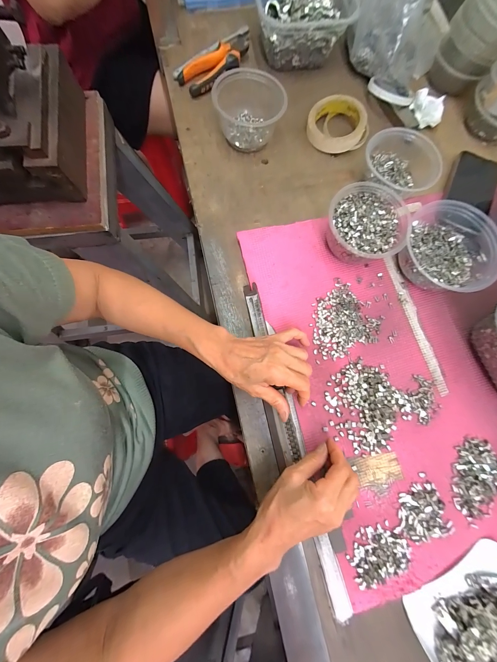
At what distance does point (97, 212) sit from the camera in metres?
0.43

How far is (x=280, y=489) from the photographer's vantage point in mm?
272

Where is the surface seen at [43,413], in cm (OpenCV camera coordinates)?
(-17.9, 7.2, 21.5)

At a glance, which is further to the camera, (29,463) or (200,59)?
(200,59)

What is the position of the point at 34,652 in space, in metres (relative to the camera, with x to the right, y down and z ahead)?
(-0.190, 0.285, 0.219)

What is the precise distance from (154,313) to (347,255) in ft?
0.93

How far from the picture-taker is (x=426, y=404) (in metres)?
0.35

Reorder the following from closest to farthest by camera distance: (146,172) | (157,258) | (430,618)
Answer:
(430,618)
(146,172)
(157,258)

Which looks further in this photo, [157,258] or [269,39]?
[157,258]

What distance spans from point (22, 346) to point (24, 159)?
328 millimetres

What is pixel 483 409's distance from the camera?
35.4cm

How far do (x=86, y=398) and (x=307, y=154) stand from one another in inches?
20.09

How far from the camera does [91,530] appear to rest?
251 millimetres

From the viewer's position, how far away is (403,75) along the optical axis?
0.46 m

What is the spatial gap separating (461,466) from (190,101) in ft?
2.38

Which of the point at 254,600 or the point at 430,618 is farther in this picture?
the point at 254,600

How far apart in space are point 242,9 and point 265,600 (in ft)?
5.31

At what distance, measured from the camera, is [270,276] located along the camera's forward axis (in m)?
0.38

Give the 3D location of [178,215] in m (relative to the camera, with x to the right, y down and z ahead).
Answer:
(-0.244, -0.406, 0.864)

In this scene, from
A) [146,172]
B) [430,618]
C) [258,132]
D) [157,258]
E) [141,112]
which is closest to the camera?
[430,618]

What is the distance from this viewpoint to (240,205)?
0.41 metres

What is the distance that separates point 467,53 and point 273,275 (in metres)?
0.51

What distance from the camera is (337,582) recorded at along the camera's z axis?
0.986ft
